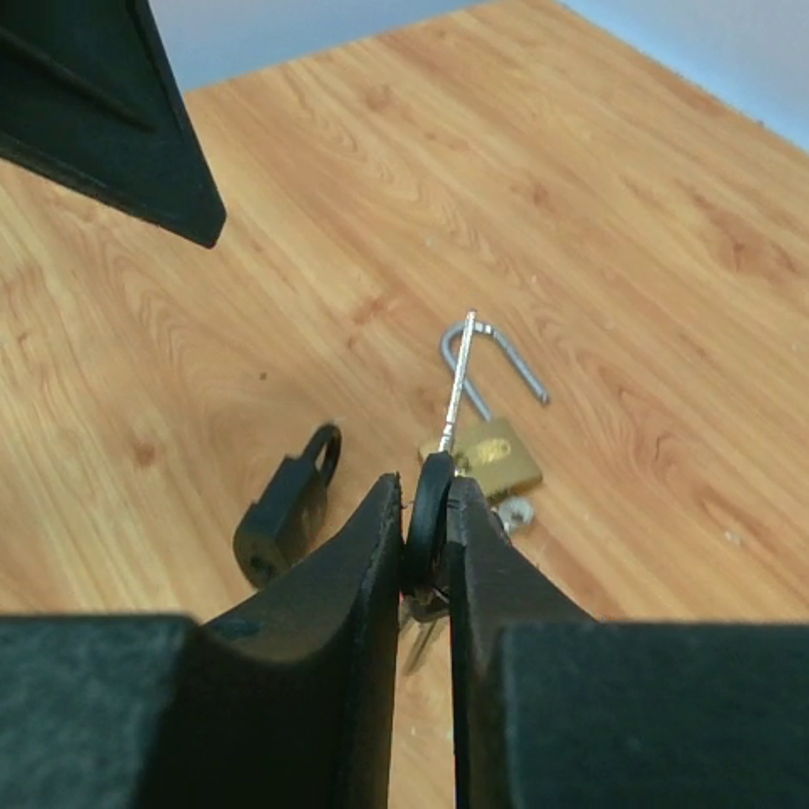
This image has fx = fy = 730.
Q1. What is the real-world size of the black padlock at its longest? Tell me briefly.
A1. Looks like 0.087 metres.

